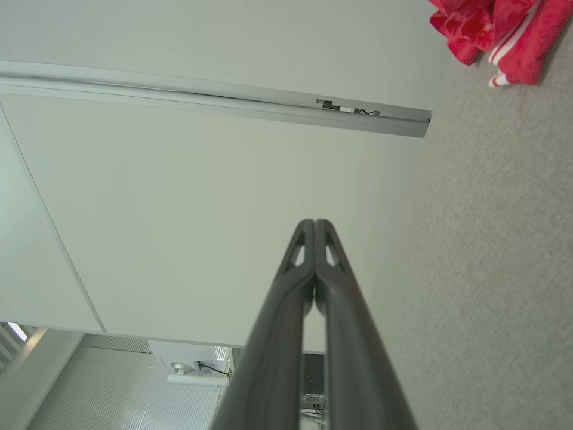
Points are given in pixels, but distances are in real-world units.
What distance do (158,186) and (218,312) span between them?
0.548m

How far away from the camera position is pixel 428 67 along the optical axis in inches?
22.46

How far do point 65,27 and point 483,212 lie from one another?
816mm

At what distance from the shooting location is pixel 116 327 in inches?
49.56

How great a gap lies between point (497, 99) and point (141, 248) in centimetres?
100.1

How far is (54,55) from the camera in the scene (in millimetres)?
652

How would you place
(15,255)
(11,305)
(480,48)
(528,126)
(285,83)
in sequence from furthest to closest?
(11,305) → (15,255) → (285,83) → (480,48) → (528,126)

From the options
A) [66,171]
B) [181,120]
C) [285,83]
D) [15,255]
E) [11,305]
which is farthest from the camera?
[11,305]

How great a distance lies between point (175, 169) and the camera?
2.585ft

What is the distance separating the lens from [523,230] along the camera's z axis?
0.171 meters

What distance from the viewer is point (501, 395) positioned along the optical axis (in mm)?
177

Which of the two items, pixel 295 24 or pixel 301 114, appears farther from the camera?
pixel 301 114

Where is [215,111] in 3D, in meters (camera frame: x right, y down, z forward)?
(-0.160, -0.236, 0.683)

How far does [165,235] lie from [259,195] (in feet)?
1.102

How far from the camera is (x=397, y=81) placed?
0.595 m

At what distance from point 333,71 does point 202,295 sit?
2.820 feet

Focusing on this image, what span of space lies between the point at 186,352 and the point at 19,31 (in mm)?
1392

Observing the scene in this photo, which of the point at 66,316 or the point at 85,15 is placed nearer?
the point at 85,15

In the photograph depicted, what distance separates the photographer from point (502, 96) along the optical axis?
0.203 metres

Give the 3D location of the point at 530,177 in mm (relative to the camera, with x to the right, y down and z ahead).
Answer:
(155, -24, 169)

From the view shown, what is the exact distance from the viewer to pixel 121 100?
69.8 centimetres

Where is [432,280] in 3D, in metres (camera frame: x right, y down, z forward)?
(0.149, 0.067, 0.285)

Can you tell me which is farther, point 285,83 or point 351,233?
point 351,233
